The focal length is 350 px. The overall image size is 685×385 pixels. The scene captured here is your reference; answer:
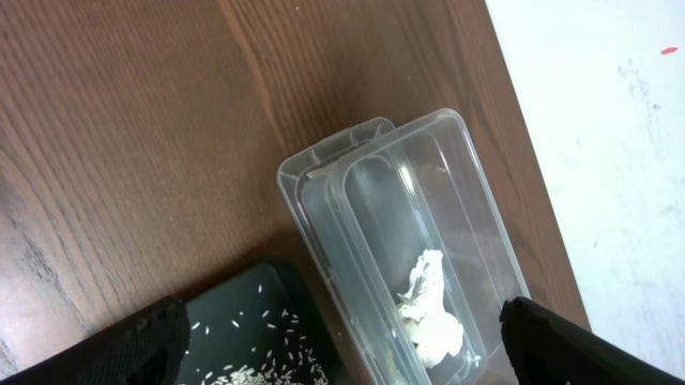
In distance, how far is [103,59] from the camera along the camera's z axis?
259mm

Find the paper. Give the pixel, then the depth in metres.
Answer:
[434,310], 0.352 metres

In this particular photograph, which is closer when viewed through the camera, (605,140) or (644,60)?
(644,60)

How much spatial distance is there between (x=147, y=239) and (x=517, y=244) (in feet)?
1.46

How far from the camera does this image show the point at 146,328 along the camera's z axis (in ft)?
0.25

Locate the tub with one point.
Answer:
[353, 203]

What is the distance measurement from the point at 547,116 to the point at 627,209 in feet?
0.51

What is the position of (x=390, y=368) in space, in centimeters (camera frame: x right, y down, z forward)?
(4.4, 17.3, 34.2)

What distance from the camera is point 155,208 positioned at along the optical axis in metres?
0.27

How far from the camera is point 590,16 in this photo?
39.0 centimetres

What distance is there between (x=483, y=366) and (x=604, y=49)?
398mm

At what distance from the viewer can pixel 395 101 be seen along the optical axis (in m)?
0.39

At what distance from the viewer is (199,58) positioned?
0.29m

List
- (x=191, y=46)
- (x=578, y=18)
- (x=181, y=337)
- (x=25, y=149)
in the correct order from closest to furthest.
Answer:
1. (x=181, y=337)
2. (x=25, y=149)
3. (x=191, y=46)
4. (x=578, y=18)

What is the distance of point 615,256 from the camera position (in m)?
0.48

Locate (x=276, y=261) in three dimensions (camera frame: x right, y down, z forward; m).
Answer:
(-0.062, 0.061, 0.314)

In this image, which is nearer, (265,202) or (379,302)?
(379,302)

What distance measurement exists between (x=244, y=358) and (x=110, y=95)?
236 mm

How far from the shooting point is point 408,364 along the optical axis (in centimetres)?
28.4
